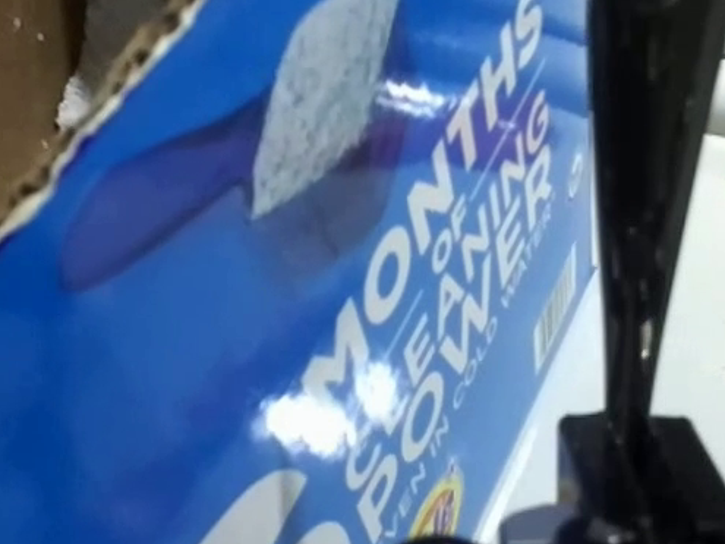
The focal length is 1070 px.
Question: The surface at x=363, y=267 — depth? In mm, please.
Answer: 211 millimetres

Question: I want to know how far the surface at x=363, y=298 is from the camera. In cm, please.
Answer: 21.5 centimetres

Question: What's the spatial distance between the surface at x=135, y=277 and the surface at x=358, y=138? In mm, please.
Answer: 62 millimetres

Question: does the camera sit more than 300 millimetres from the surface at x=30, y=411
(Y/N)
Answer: N

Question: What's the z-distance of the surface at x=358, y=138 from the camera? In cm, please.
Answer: 19.5 centimetres

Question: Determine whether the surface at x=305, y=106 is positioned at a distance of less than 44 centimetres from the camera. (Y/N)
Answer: Y

